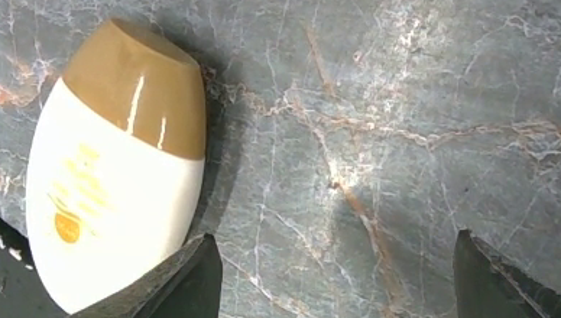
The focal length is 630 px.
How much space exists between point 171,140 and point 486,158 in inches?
3.44

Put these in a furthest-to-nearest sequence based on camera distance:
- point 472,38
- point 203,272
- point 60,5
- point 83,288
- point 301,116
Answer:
point 60,5 > point 83,288 > point 301,116 > point 472,38 > point 203,272

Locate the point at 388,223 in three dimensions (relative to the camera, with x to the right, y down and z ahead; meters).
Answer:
(0.030, 0.018, 0.171)

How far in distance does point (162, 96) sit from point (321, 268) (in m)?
0.067

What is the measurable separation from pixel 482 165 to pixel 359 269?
0.047 meters

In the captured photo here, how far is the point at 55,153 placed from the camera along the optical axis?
199mm

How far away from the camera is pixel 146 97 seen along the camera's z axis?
0.594 feet

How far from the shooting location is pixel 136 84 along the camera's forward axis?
182 millimetres

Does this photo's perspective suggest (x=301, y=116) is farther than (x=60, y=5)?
No

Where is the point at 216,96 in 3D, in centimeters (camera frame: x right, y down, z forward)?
(-1.9, -1.9, 19.7)

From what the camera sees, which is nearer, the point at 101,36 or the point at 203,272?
the point at 203,272

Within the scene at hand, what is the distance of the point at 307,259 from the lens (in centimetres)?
18.5

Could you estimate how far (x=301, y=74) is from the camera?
0.594 feet

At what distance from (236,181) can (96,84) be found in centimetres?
4.9

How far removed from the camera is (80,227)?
0.197 meters

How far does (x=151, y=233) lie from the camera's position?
190 millimetres

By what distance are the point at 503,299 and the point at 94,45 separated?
140 millimetres

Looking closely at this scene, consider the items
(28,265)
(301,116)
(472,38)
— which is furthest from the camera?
(28,265)

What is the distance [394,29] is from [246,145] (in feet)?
0.188

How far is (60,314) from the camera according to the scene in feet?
0.788

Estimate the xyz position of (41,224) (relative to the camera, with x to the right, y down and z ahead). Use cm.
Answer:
(-7.6, 2.1, 20.9)

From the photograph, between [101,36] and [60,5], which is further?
[60,5]

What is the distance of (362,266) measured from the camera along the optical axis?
177 millimetres
